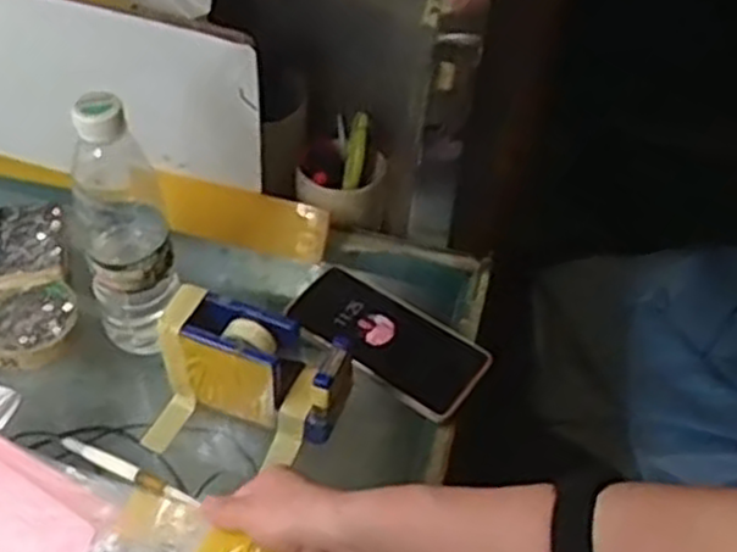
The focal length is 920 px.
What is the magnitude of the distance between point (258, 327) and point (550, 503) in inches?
10.53

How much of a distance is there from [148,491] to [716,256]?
0.834 meters

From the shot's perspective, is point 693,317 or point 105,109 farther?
point 693,317

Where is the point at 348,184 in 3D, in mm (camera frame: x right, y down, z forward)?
(-19, -85, 851)

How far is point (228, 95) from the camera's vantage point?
0.751 metres

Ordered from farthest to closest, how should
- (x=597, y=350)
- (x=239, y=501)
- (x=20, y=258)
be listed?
(x=597, y=350)
(x=20, y=258)
(x=239, y=501)

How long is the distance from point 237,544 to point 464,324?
0.296m

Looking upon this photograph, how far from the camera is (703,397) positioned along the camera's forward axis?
1.045 metres

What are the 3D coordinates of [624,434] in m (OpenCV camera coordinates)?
(0.285, 0.177, 1.031)

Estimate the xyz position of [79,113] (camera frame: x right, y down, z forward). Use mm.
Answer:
(-183, -103, 582)

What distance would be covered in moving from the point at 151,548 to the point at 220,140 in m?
0.356

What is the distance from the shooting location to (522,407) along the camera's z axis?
1.055 m

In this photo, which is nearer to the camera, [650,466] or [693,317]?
[650,466]

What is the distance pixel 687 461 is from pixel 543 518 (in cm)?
59.9

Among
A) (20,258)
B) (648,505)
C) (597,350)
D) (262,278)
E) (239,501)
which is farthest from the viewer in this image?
(597,350)

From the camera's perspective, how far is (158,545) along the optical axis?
0.597 meters

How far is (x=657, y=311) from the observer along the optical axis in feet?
3.772

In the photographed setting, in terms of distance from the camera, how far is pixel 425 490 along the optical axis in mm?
503

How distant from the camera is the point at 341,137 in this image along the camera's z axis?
0.903m

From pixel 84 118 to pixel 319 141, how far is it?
0.326 m

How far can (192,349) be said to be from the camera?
0.657 metres

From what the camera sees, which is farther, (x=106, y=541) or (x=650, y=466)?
(x=650, y=466)

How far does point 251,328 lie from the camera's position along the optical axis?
0.659 metres
